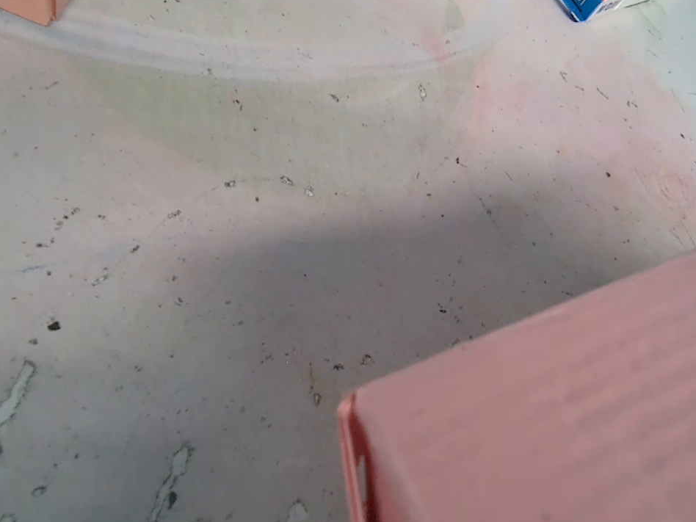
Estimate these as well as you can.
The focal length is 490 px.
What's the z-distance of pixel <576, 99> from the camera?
29cm
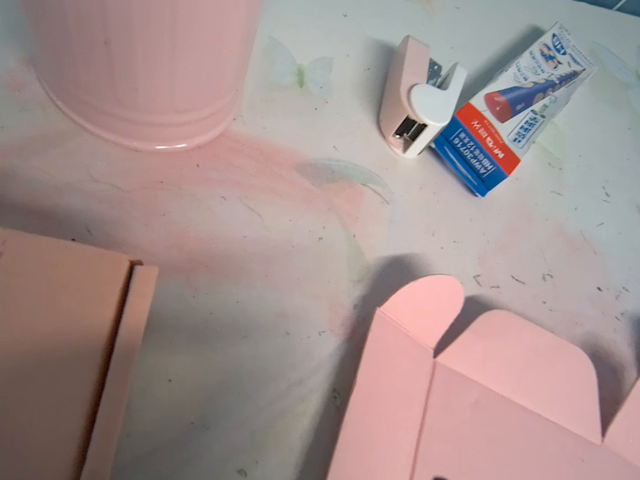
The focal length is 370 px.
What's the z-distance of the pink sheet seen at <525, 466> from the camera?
18cm
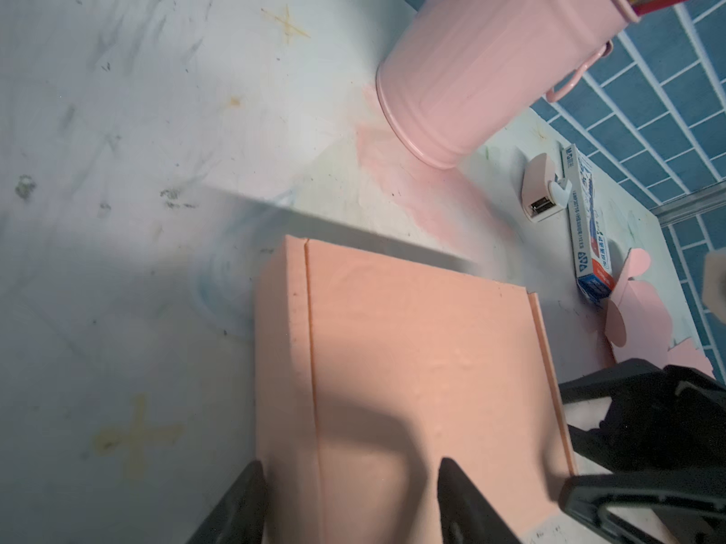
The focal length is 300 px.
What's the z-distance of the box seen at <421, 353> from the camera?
11cm
